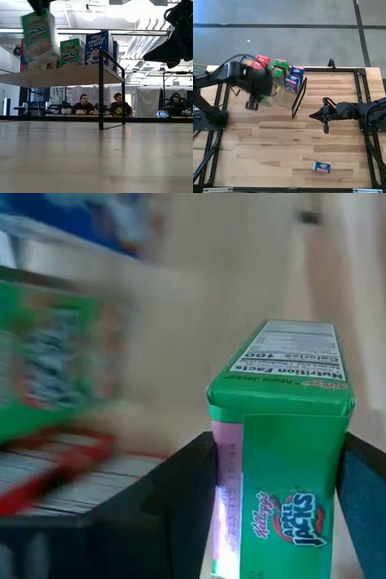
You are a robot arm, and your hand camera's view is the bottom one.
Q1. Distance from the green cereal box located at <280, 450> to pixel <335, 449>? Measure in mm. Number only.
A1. 14

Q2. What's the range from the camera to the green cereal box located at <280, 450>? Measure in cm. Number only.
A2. 9.0

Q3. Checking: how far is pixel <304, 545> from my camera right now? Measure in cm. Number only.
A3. 9.5

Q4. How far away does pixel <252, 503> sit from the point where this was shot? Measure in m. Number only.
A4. 0.096

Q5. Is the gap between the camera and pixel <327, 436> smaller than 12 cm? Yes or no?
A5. Yes.

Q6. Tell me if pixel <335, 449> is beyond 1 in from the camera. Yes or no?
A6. Yes.

